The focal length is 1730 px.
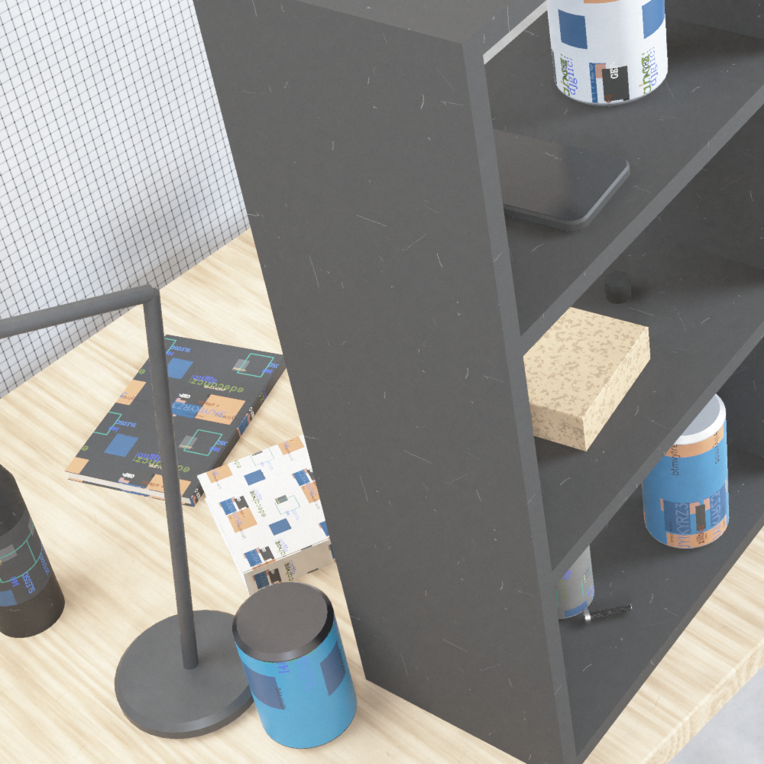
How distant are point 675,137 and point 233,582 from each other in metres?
0.554

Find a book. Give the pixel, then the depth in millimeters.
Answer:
[201, 416], 1562 millimeters

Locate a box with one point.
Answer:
[582,374]

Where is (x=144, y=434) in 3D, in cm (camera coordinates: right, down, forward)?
(-21.3, 4.7, 155.6)

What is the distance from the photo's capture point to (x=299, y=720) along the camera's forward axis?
1257mm

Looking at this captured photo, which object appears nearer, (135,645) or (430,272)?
(430,272)

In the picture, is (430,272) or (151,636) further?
(151,636)

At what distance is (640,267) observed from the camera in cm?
130.7

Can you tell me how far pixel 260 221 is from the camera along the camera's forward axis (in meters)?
1.028

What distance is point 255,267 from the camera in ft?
5.688

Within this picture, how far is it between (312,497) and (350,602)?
0.628ft

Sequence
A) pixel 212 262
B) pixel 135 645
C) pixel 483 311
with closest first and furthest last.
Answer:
pixel 483 311 < pixel 135 645 < pixel 212 262

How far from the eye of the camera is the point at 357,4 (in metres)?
0.871

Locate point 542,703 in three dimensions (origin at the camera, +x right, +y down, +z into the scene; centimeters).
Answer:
(10.9, 21.8, 117.6)

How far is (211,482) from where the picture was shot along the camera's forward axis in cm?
147.0

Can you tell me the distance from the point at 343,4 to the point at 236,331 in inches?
31.95

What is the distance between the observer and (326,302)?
1038 mm

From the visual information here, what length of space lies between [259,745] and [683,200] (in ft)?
1.687

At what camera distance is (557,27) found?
3.608ft
